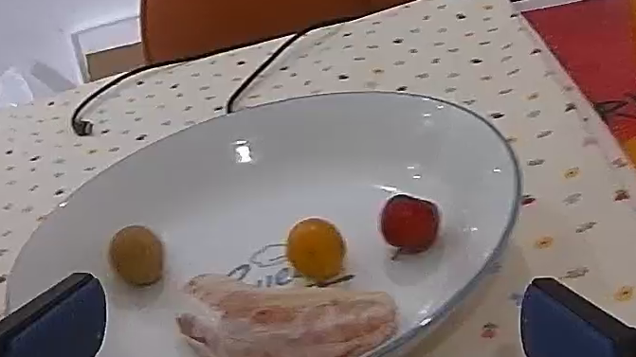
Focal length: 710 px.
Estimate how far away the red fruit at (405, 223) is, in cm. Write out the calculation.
Real size ≈ 2.3 cm
Edges: (380, 216), (437, 232)
Apparent size = √((437 - 380)² + (232 - 216)²) = 59 px
Distance = focal length · real size / apparent size = 710 · 2.3 / 59 = 27.7 cm
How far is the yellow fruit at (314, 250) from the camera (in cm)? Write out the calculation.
Real size ≈ 2.3 cm
Edges: (286, 250), (345, 250)
Apparent size = 345 - 286 = 59 px
Distance = focal length · real size / apparent size = 710 · 2.3 / 59 = 27.7 cm
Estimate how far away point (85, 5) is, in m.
1.817
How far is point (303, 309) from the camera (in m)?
0.230
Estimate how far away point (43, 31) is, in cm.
184.3
